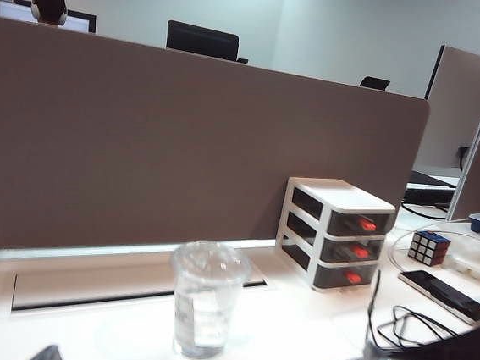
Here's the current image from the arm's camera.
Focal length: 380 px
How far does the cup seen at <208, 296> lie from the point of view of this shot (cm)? about 41.9 centimeters
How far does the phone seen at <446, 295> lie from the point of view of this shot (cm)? about 71.3 centimeters
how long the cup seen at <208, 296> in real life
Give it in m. about 0.138 meters
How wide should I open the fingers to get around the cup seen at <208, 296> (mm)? about 71 millimeters
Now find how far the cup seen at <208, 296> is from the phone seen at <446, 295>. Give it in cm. about 50.8 centimeters
